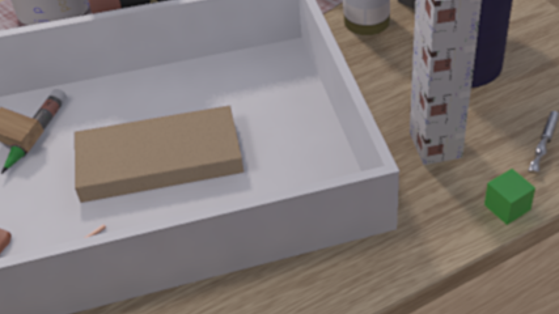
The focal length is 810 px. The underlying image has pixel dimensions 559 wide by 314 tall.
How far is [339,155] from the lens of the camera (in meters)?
0.773

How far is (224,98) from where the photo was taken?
2.765ft

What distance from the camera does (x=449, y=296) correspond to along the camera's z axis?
1628mm

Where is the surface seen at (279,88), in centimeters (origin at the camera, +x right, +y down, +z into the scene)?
(0.0, -7.2, 84.8)

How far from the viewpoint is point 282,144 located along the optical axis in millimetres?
789

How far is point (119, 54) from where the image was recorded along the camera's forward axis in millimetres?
867

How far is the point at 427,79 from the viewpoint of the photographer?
0.688 metres

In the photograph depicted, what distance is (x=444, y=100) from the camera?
70.3 centimetres

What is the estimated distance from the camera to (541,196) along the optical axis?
0.719m

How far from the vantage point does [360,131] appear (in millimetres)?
719

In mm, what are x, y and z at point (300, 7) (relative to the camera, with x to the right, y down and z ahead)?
(23, -161, 872)
